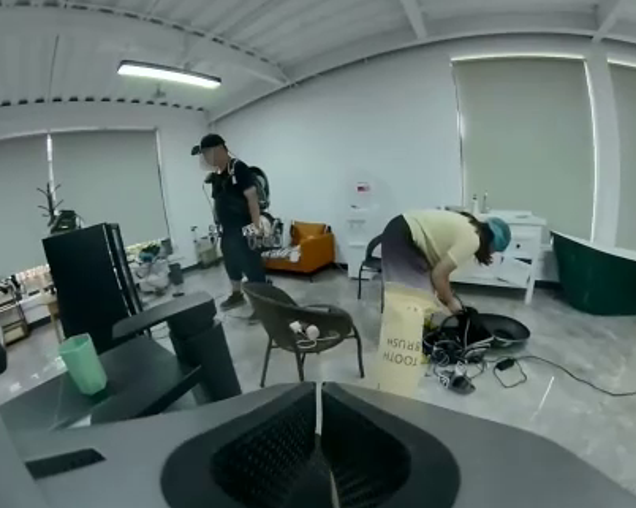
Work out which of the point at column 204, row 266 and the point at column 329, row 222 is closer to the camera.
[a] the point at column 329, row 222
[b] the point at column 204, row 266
[a]
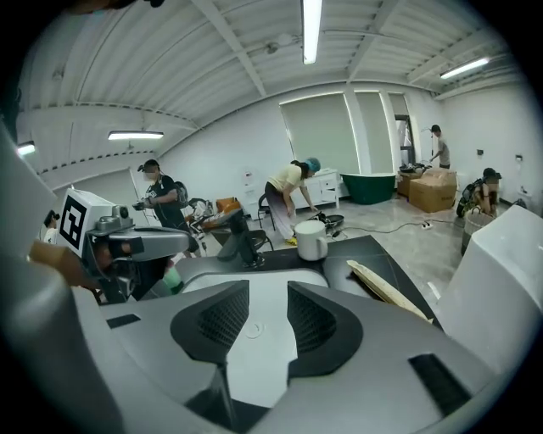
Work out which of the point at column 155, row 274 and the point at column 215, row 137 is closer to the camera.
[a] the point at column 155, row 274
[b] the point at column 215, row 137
[a]
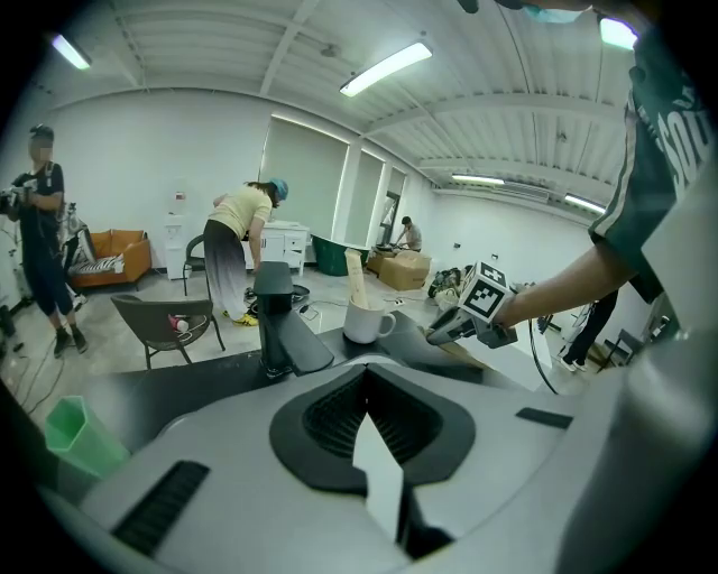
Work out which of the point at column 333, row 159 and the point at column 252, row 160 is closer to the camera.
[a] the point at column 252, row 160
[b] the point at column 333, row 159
[a]
